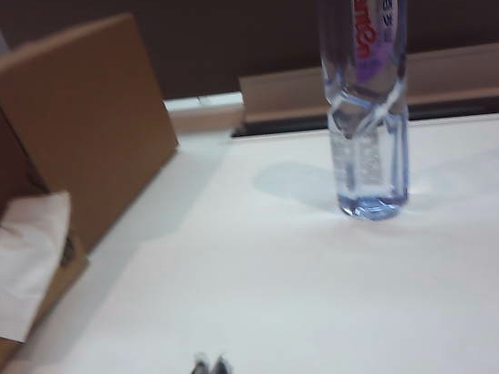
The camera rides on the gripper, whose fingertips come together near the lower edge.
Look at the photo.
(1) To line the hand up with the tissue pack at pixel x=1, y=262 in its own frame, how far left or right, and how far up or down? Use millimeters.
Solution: left by 178 mm, down by 113 mm
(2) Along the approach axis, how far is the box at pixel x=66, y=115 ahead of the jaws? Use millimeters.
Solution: 297 mm
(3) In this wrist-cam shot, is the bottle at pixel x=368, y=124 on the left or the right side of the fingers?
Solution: right
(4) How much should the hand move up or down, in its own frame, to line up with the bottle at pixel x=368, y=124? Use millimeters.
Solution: down by 33 mm
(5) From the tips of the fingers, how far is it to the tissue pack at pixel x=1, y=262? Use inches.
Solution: 10.7 in
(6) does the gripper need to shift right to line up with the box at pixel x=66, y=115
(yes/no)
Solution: no
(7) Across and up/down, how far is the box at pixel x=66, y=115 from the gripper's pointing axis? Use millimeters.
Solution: left by 165 mm, down by 46 mm
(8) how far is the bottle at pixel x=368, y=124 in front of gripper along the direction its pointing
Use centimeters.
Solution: 24.4 cm
